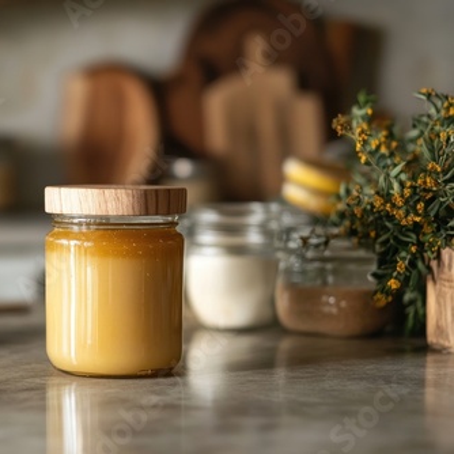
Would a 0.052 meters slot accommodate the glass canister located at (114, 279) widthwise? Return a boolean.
False

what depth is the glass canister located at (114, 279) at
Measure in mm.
854 millimeters.

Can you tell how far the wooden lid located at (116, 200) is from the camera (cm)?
84.5 centimeters.

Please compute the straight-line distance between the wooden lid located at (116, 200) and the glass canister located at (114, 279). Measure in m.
0.046 meters.

